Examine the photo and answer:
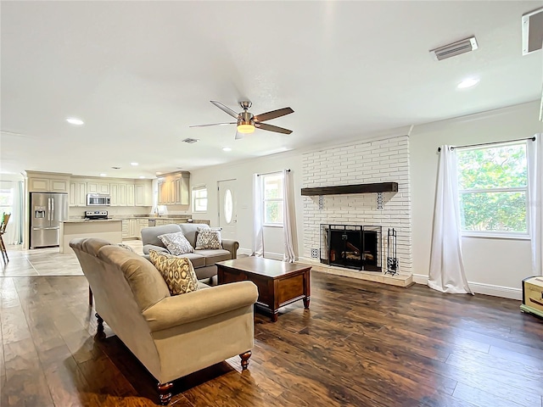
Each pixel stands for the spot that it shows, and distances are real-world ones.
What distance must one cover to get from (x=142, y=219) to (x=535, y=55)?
11.4 m

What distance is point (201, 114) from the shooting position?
3.68 meters

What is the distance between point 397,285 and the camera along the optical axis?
437 cm

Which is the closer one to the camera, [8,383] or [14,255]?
[8,383]

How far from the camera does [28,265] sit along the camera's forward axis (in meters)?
5.98

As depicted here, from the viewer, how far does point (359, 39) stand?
6.92 feet

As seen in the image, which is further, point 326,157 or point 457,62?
point 326,157

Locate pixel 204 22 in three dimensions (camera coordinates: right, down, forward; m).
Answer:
(-0.45, -1.22, 1.89)

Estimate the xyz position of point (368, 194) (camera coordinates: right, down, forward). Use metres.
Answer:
(1.71, -0.16, 4.94)

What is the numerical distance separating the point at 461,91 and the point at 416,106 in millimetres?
531

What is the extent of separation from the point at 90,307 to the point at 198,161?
4.58m

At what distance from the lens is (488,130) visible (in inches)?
151

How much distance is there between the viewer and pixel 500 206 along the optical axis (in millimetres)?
3814

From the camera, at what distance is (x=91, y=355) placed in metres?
2.37

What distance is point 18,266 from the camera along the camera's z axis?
590 centimetres

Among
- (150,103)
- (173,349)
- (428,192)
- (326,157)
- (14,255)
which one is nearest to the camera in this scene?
(173,349)

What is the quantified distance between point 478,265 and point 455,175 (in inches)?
51.6

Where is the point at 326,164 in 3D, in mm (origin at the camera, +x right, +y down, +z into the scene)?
(1080, -762, 5543)

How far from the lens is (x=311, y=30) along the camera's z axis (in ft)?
6.55

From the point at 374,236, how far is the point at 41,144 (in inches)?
244

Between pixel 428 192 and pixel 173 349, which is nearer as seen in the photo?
pixel 173 349

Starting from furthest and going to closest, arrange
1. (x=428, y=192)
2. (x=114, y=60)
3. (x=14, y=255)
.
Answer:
(x=14, y=255) > (x=428, y=192) > (x=114, y=60)

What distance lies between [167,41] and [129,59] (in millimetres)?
473
